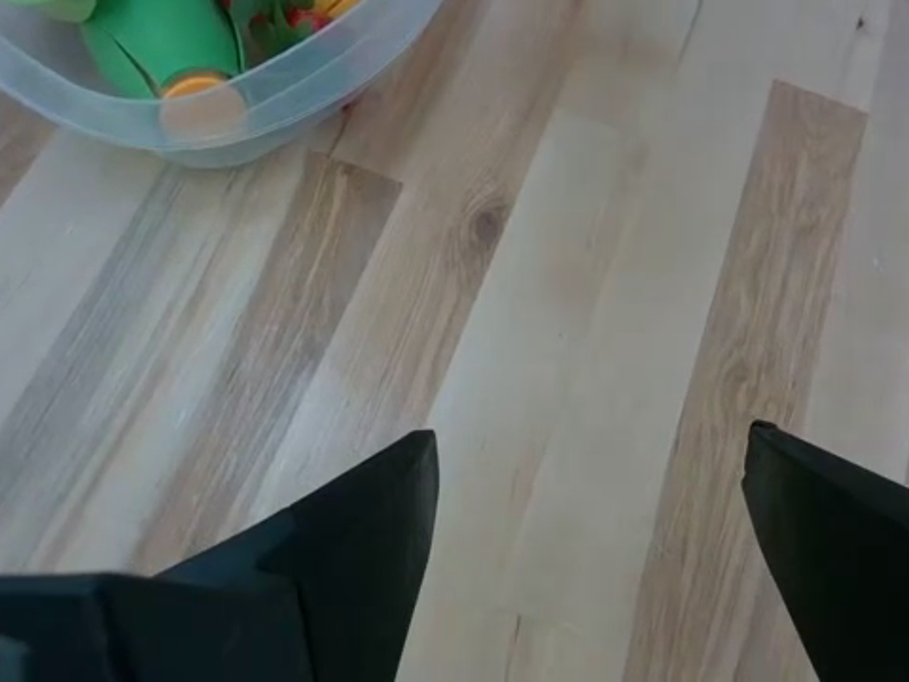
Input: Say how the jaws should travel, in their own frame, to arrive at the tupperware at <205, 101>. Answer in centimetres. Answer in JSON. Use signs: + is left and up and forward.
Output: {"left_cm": 11.5, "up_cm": 6.3, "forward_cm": 11.4}
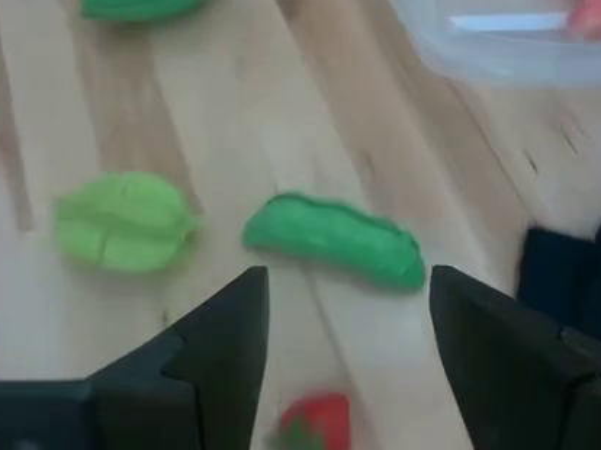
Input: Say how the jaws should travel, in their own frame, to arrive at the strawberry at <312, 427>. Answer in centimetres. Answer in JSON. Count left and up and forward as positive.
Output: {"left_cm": 0.8, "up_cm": -9.8, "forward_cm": 5.3}
